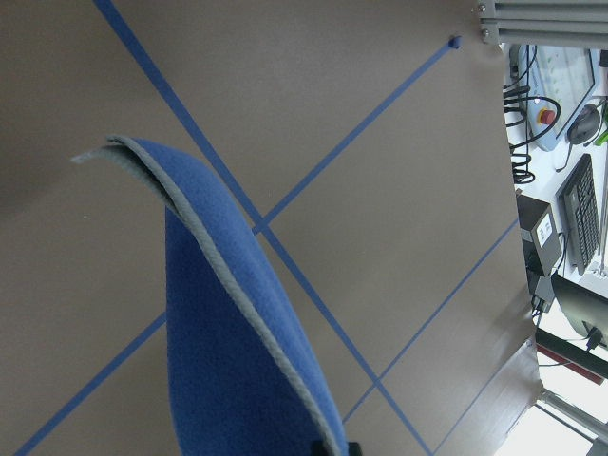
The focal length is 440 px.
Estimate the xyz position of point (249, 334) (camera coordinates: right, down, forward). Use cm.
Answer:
(-2.2, 4.2, 17.7)

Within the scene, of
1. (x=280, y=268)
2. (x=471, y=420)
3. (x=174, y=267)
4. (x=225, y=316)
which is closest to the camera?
(x=225, y=316)

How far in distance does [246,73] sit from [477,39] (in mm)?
336

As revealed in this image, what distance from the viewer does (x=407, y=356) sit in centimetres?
74.8

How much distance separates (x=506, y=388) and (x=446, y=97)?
2.864 feet

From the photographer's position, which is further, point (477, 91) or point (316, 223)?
point (477, 91)

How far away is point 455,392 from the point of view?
3.059ft

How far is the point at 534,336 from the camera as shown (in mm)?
1119

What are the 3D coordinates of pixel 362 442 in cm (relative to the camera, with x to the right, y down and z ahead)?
(10.0, 36.5, 76.1)

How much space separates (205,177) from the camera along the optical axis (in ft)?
0.739

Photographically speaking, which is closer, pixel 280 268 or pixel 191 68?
pixel 191 68

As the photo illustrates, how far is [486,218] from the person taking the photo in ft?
2.438

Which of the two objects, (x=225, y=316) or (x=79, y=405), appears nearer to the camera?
(x=225, y=316)

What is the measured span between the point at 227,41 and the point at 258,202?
0.152m

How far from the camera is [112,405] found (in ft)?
1.386

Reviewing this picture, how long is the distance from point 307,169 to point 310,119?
52mm

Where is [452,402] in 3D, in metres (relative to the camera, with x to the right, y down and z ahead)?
(0.317, 0.368, 0.945)

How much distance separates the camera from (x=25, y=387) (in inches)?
14.34

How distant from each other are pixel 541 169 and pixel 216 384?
1.040 m

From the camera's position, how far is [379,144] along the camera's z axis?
51.9 cm

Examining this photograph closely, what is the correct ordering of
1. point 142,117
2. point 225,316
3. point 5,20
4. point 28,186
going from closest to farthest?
point 225,316 → point 5,20 → point 28,186 → point 142,117

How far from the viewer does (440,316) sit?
0.769 meters

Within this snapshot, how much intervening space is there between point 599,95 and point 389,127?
0.814 meters
